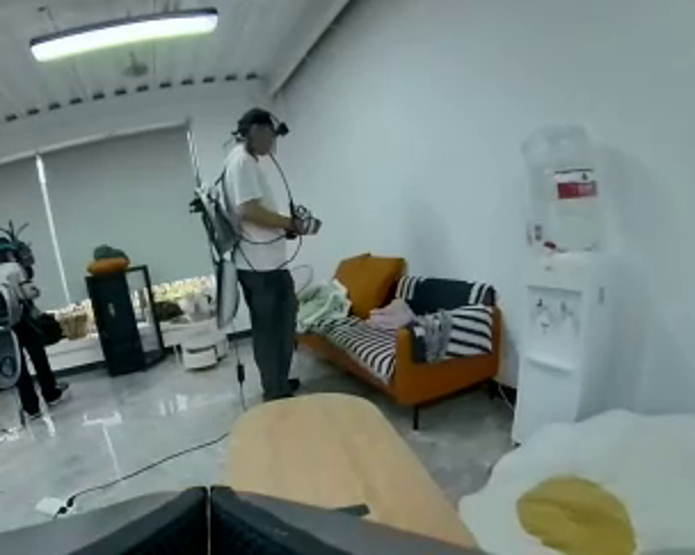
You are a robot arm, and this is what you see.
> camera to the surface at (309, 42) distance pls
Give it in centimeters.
approx. 273.3 centimeters
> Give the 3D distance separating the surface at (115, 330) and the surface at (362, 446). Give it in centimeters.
approx. 283.9 centimeters
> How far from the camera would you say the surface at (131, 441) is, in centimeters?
approx. 158.0 centimeters
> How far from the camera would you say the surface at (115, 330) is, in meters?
approx. 2.704 meters
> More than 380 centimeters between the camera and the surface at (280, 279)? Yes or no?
no
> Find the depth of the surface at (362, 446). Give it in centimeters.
approx. 90.9 centimeters
